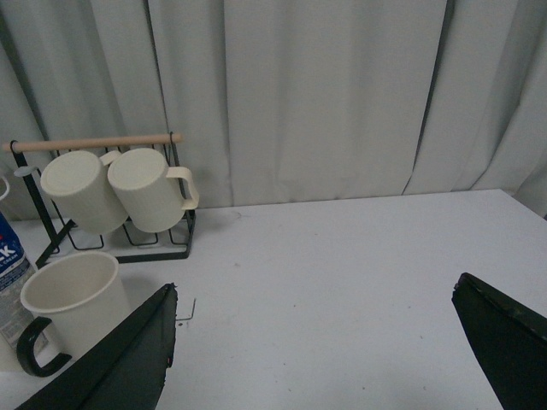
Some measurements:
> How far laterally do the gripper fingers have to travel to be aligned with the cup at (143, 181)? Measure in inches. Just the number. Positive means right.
-6.8
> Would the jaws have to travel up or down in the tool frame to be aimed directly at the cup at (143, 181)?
down
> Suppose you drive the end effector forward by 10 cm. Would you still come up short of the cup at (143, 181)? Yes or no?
yes
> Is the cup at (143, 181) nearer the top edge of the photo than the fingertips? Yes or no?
yes
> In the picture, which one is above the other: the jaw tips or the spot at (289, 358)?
the jaw tips
